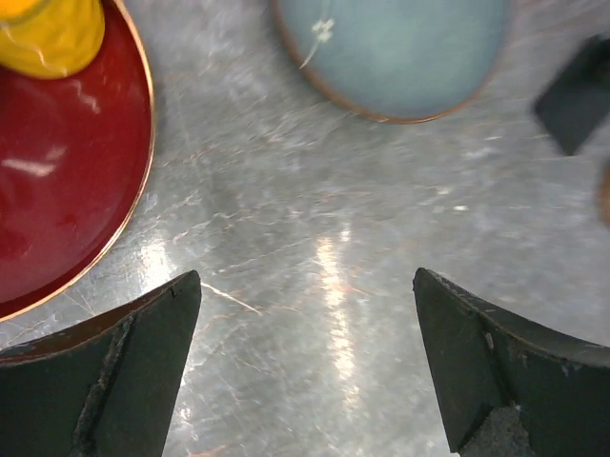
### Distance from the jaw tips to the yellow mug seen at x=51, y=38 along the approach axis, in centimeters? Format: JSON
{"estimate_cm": 14.3}

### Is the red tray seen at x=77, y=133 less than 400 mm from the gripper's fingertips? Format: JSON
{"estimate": true}

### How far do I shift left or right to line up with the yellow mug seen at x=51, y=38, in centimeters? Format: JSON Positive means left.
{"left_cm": 14.9}

